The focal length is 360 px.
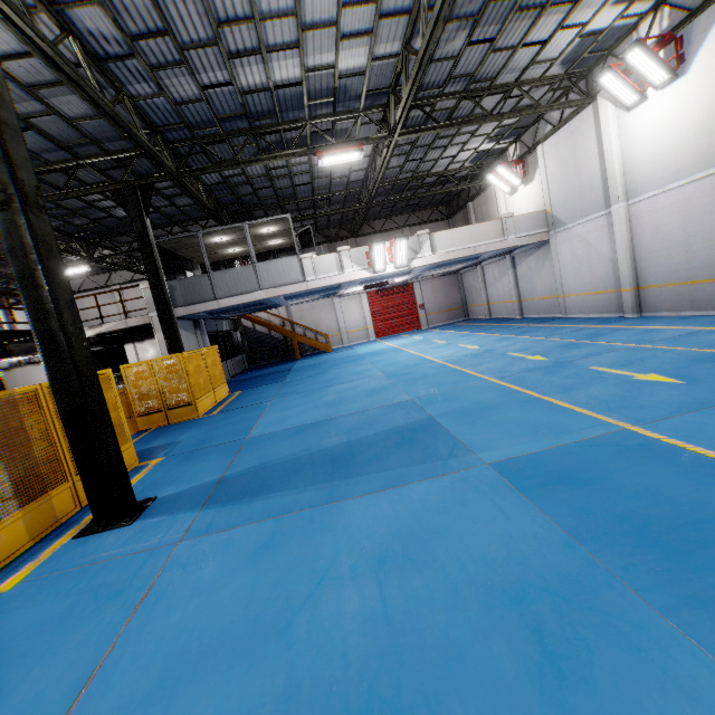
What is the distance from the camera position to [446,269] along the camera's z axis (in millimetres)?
24234

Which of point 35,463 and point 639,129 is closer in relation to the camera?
point 35,463

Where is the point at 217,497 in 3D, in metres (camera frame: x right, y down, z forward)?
(-2.14, 2.14, 5.45)

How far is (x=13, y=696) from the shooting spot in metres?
2.71

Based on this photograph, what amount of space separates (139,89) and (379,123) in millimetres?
8097

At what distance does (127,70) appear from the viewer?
870cm

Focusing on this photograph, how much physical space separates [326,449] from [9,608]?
13.9 feet

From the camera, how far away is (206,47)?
842 cm

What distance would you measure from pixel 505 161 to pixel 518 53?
8.48m

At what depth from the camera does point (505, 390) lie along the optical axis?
25.3 ft

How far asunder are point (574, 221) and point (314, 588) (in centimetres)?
1737

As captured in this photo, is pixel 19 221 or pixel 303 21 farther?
pixel 303 21

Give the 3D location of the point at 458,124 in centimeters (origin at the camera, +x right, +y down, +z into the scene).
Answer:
(361, -832, 1277)

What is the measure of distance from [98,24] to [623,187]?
51.3 ft

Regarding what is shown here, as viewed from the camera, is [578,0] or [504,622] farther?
[578,0]

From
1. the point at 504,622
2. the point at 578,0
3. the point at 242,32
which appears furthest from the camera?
the point at 578,0

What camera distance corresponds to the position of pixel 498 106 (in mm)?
14414

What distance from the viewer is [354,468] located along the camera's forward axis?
17.8 ft

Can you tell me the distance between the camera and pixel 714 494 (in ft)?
10.6

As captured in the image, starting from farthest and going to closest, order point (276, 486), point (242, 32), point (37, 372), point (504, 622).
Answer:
point (37, 372), point (242, 32), point (276, 486), point (504, 622)

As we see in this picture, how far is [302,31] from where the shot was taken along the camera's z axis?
28.1ft

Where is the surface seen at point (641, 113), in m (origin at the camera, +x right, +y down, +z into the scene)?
(9.11, -7.82, 11.45)

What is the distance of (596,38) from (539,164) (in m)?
5.44
